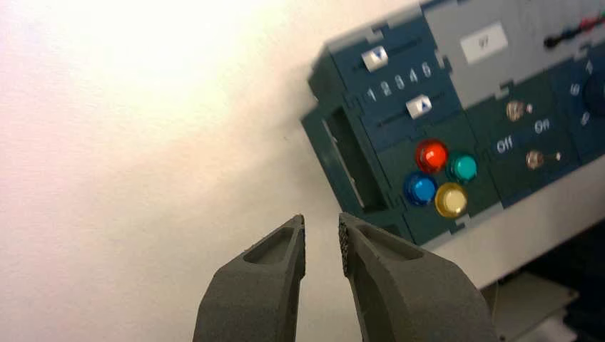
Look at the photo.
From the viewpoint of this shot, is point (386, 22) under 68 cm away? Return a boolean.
true

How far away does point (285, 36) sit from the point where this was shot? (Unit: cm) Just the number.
35.8

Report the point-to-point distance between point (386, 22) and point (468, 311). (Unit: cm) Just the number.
27.7

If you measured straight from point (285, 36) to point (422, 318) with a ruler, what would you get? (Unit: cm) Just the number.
35.0

